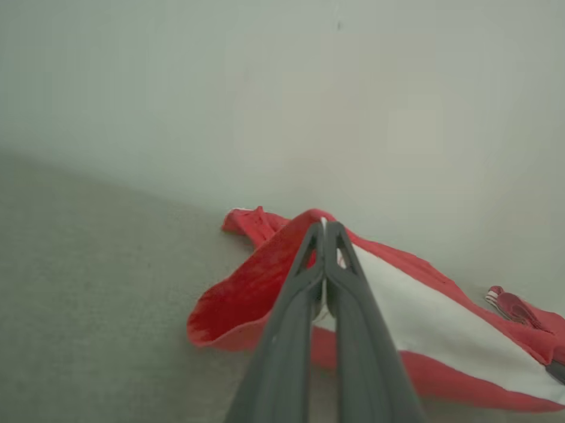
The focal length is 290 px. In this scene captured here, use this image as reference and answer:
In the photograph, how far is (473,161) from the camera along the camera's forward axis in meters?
0.520

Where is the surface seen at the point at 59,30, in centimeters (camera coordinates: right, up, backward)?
(-25.9, 21.2, -36.7)

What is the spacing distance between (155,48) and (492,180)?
0.622m

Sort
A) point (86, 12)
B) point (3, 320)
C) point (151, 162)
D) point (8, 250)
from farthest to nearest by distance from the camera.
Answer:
point (151, 162), point (86, 12), point (8, 250), point (3, 320)

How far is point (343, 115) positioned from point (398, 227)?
0.251 meters

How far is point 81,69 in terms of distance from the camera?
1.270ft

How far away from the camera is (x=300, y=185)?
49.6 centimetres

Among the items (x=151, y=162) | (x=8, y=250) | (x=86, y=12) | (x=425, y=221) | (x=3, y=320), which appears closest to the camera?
(x=3, y=320)

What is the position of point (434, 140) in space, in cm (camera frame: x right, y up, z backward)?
(26.9, 12.7, -49.2)

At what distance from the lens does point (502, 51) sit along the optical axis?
0.432 meters

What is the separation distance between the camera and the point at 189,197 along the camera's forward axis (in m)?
0.479

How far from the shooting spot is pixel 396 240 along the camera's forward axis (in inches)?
22.69

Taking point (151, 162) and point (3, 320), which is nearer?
point (3, 320)

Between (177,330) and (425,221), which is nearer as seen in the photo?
(177,330)

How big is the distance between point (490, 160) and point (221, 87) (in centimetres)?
50.2

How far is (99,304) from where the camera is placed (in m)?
0.236

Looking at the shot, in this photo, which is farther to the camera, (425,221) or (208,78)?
(425,221)

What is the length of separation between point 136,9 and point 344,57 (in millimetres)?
268

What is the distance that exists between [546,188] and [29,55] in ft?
2.998

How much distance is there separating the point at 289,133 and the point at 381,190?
200 mm

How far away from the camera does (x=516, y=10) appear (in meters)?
0.405

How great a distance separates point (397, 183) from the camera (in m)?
0.520

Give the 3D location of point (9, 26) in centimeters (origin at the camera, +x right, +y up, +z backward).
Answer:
(-31.1, 21.2, -35.7)
